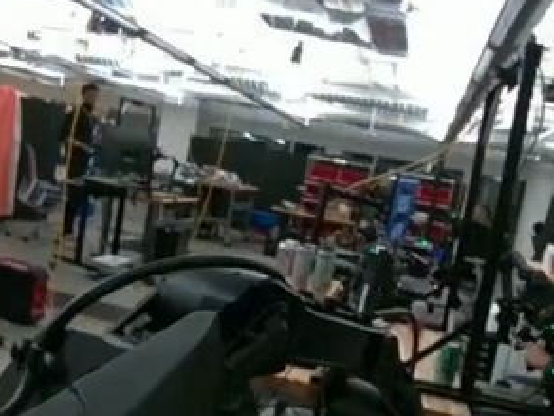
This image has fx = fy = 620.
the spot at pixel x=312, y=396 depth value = 1.68 m
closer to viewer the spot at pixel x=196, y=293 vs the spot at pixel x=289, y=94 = the spot at pixel x=196, y=293
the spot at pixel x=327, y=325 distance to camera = 0.42 m
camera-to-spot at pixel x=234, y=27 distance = 5.70 m
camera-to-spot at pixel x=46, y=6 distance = 5.63 m
